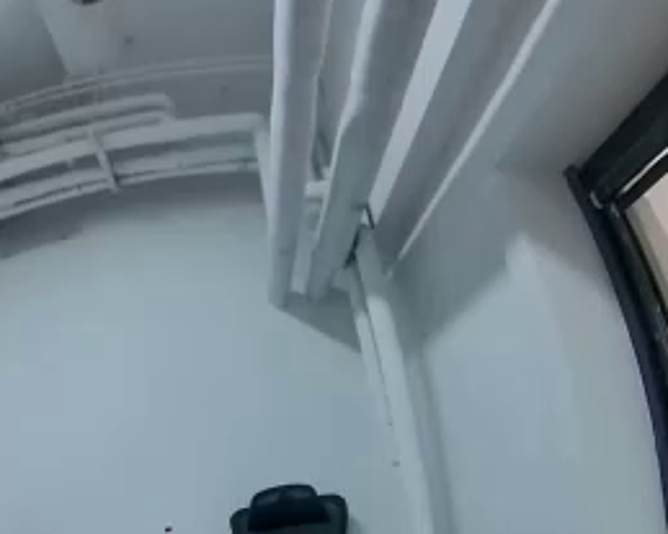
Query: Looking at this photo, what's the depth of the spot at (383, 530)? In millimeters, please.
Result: 1475 millimeters.
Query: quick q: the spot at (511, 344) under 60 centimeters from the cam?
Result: No.
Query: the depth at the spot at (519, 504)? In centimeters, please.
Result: 94.9 centimeters.
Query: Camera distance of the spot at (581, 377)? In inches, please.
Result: 33.0 inches.
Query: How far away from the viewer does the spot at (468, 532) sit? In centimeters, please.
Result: 117.4 centimeters.
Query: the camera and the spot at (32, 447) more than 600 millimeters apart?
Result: Yes.
